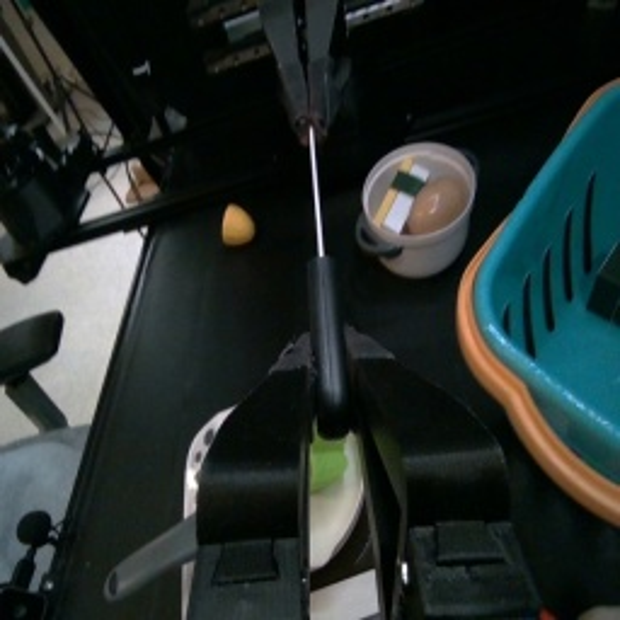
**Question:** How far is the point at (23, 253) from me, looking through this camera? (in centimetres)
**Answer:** 54.6 centimetres

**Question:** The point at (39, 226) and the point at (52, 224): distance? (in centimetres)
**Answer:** 1.5 centimetres

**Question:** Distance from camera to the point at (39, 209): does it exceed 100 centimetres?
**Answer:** no

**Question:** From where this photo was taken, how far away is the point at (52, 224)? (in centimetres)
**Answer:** 54.6 centimetres

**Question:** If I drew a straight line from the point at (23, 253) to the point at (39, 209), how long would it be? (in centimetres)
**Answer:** 5.8 centimetres

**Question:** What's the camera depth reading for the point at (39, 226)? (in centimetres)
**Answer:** 53.9 centimetres

